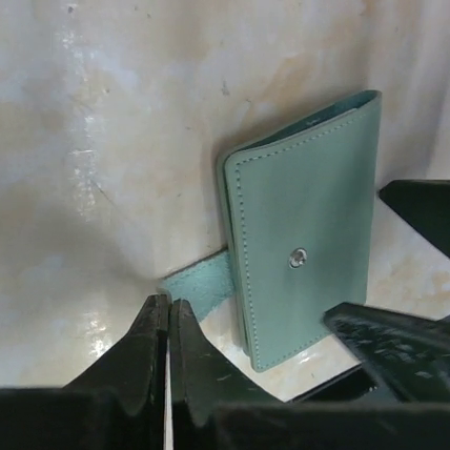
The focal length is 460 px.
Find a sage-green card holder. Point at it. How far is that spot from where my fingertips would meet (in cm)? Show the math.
Where the fingertips would meet: pixel (167, 311), depth: about 14.9 cm
Sage-green card holder: pixel (294, 178), depth: about 16.9 cm
Ahead = object depth - fingertip depth = 16.9 - 14.9 = 2.0 cm
Right of the fingertips: about 4.8 cm
Down from the fingertips: about -4.7 cm
Straight-line distance = sqrt(ahead^2 + right^2 + down^2) = sqrt(2.0^2 + 4.8^2 + (-4.7)^2) = 7.0 cm
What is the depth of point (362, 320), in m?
0.16
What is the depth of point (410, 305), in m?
0.30
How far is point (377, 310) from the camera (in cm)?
15.8
